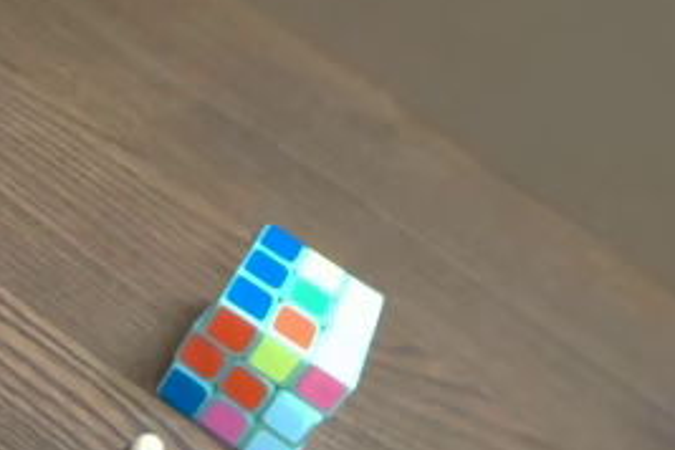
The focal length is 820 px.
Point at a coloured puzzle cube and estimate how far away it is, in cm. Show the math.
Position in the image: (271, 355)
Endpoints: (220, 435), (338, 265)
Apparent span = √((338 − 220)² + (435 − 265)²) = 207 px
Physical span ≈ 7.7 cm
Depth = focal length × physical span / apparent span = 820 × 7.7 / 207 = 30.5 cm
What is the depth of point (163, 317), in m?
0.341
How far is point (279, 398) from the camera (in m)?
0.289
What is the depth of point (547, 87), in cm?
59.5
